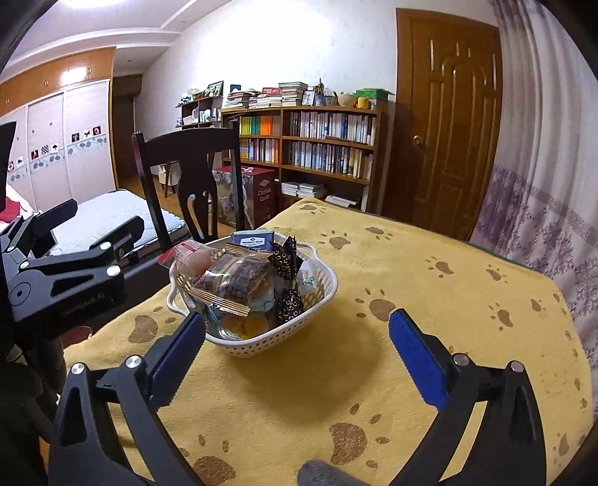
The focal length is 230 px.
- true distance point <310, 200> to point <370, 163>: 114.3 centimetres
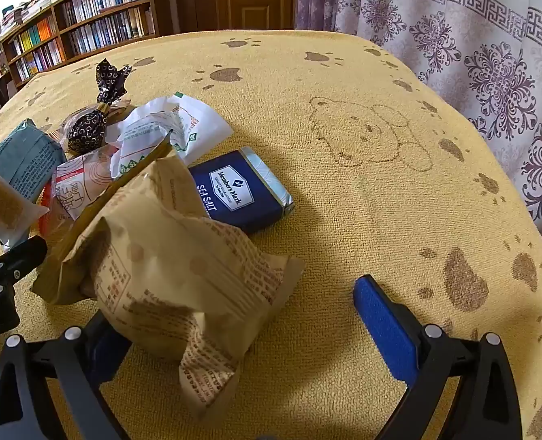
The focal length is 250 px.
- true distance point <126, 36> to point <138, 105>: 160.2 centimetres
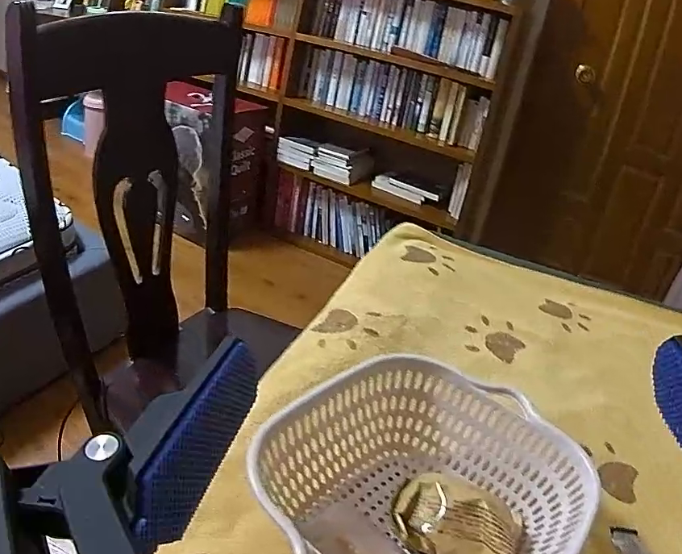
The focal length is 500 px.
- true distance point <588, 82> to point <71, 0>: 287.4 centimetres
